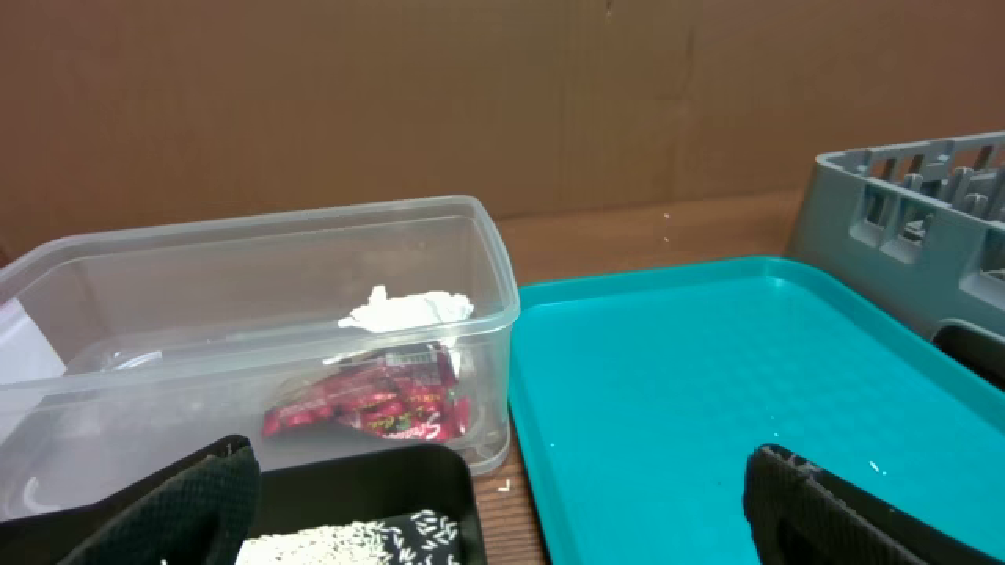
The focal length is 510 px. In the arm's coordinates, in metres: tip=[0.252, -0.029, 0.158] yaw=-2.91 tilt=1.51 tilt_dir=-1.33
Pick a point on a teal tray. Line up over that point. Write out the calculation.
Teal tray: at (688, 363)
Going straight down, the gripper lands: below the picture
Gap right in the picture ~ 0.131 m
Gap up in the picture ~ 0.233 m
Picture right, in the arm's axes = (cos(yaw), sin(yaw)) = (cos(-2.91), sin(-2.91)) = (-0.973, -0.230)
Picture up, in the arm's axes = (-sin(yaw), cos(yaw)) = (0.230, -0.973)
Move = gap right * picture right + gap up * picture up = 0.131 * (-0.973, -0.230) + 0.233 * (0.230, -0.973) = (-0.074, -0.257) m
Target = tip + move = (0.252, -0.029) + (-0.074, -0.257) = (0.178, -0.286) m
Distance to move = sqrt((-0.074)**2 + (-0.257)**2) = 0.267 m
Already lined up (within 0.02 m)? 0.267 >= 0.02, so no
